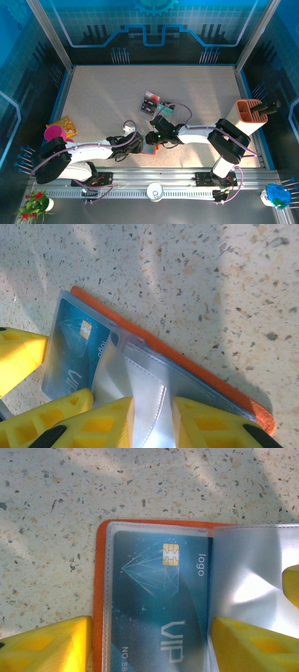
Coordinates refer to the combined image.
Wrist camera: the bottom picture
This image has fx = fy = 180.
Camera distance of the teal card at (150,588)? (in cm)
It's about 8.9 centimeters away.
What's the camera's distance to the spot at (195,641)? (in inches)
I'd estimate 3.6 inches.
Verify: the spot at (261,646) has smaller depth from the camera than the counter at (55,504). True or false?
true
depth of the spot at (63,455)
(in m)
Around 0.099 meters.
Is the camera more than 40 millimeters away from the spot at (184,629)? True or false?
true
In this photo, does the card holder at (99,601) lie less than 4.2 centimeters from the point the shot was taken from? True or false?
false
